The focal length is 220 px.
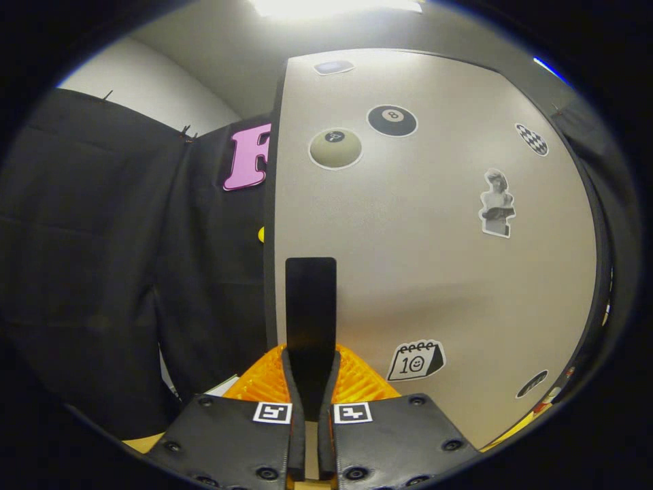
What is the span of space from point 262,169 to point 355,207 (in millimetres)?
676

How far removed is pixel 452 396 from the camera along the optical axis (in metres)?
0.121

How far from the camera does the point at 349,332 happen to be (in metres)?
0.141

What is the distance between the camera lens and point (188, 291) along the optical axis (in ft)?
2.161

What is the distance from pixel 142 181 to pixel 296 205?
0.966m

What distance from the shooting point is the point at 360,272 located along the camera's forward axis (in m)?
0.146

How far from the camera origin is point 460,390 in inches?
4.73

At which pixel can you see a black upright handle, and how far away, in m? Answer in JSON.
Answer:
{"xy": [310, 299], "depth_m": 0.120}

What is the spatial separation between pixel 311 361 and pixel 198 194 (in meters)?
0.887

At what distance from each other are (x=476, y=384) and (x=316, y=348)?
150 mm

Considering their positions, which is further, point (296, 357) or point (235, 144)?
point (235, 144)

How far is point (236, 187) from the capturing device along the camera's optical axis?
73.4 cm

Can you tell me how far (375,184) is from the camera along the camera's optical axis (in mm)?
152

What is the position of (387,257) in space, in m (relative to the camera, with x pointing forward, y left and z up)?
(0.144, -0.041, -0.009)

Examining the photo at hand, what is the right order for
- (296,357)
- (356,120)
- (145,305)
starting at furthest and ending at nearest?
(145,305) → (356,120) → (296,357)

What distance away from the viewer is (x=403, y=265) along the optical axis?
0.142m

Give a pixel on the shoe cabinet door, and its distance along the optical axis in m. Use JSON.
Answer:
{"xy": [432, 272], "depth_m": 0.138}

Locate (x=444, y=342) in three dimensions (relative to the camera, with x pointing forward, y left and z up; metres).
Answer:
(0.130, -0.086, -0.079)

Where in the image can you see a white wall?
(146, 82)

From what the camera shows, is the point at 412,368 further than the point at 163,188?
No

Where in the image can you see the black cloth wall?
[98,272]
